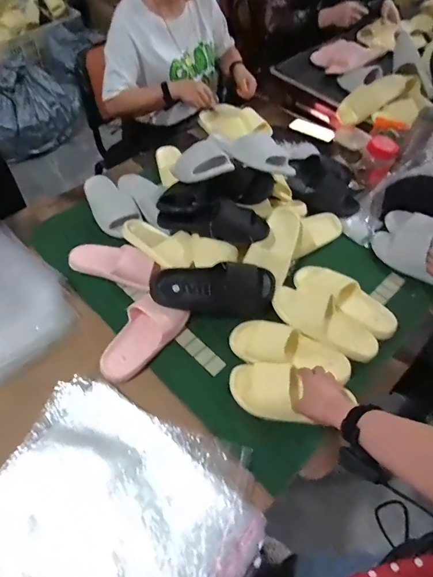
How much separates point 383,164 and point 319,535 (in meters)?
1.18

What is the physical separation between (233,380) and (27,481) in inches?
15.84

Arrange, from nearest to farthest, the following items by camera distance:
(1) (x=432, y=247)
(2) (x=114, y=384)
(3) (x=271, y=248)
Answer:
(2) (x=114, y=384)
(3) (x=271, y=248)
(1) (x=432, y=247)

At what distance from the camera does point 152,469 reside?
678mm

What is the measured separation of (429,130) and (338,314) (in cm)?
74.6

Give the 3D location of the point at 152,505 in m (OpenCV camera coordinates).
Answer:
(-0.107, 0.361, 0.648)

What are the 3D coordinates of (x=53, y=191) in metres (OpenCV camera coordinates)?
(-1.076, -0.642, 2.570)

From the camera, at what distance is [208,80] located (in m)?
1.51

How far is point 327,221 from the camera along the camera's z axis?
3.669 feet

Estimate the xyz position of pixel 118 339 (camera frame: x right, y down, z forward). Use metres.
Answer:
(-0.210, 0.109, 0.834)

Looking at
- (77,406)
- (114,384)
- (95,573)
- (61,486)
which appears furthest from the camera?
(114,384)

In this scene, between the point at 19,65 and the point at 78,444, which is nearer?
the point at 78,444

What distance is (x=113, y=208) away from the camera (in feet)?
3.56

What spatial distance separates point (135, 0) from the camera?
1259 millimetres

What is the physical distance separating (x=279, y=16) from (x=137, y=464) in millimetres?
1897

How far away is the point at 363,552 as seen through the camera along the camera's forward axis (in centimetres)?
119.3

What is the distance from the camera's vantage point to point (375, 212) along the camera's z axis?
1.21 m

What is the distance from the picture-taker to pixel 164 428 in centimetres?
71.7

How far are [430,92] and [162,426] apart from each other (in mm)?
1480

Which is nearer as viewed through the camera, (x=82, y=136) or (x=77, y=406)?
(x=77, y=406)

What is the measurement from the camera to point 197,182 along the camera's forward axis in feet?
3.04

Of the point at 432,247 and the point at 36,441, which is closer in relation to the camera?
the point at 36,441

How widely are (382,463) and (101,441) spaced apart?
1.530ft
